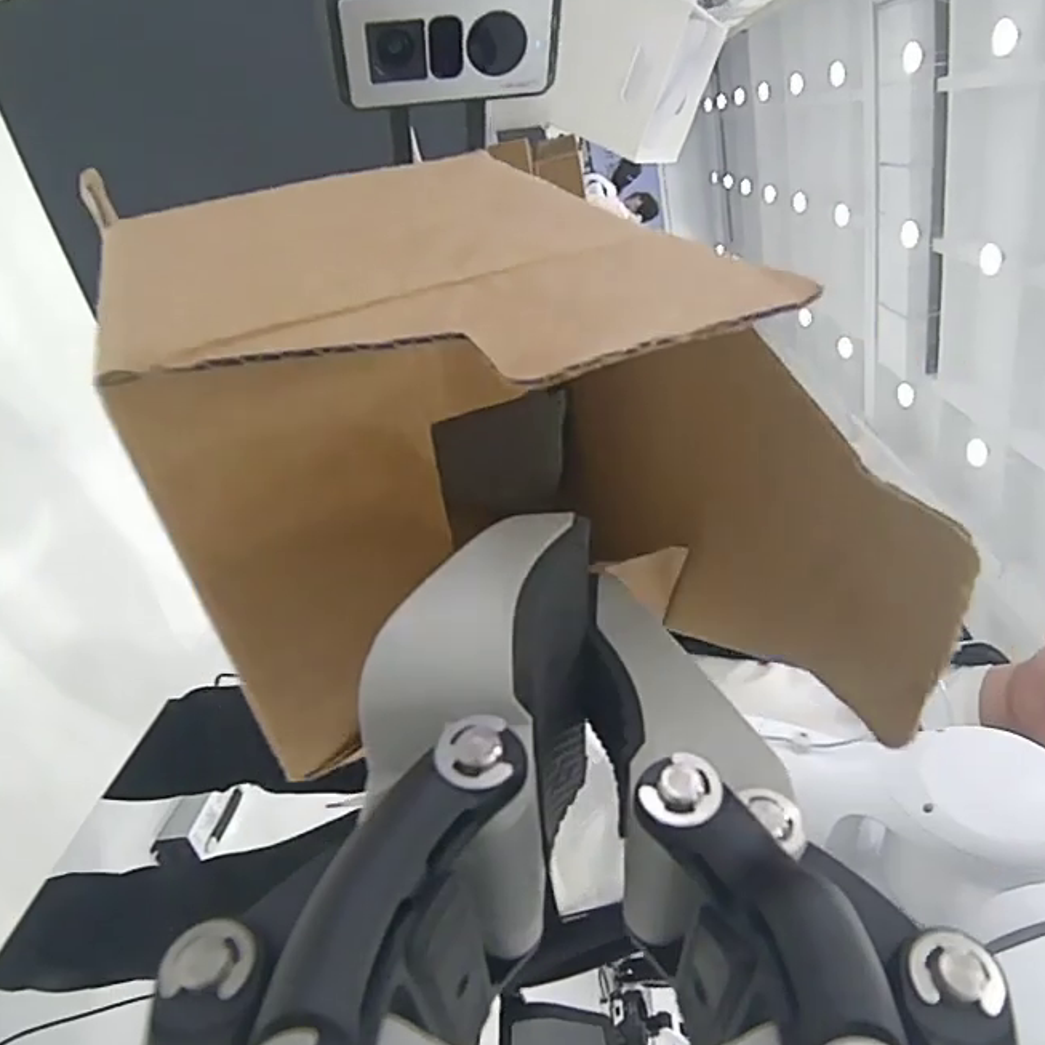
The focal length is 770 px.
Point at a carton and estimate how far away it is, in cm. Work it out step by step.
Location: (332, 453)
Opposite edges: (142, 483), (841, 435)
Span in the image = sqrt((841 - 142)**2 + (483 - 435)**2) = 701 px
Real span ~ 9.7 cm
Depth = focal length * real span / span in the image = 770 * 9.7 / 701 = 10.7 cm
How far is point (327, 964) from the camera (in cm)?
6.9
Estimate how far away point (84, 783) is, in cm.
45.2
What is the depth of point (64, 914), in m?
0.990
